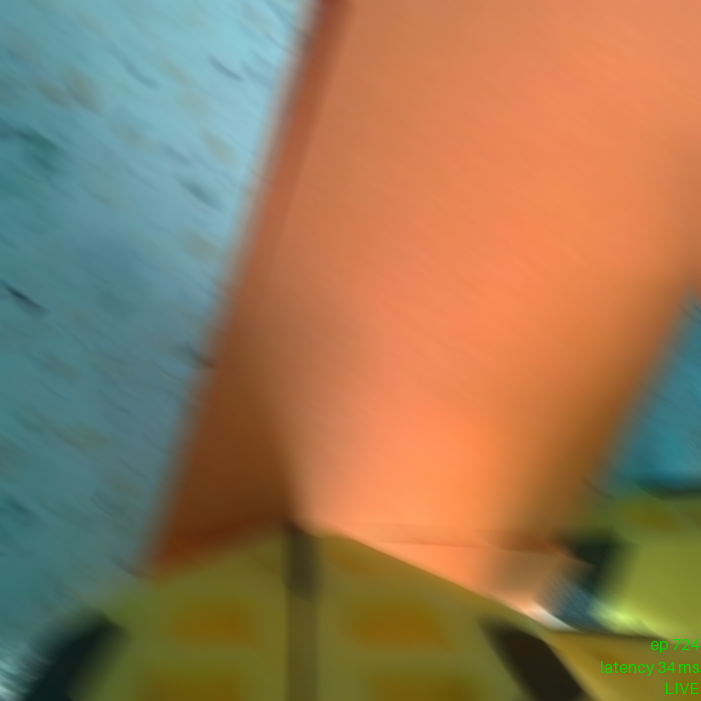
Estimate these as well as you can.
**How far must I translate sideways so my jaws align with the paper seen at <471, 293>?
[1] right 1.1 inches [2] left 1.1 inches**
1

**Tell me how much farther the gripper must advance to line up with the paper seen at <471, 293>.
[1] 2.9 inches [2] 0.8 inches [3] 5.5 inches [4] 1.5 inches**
2

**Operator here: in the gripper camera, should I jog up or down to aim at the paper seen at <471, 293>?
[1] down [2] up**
2

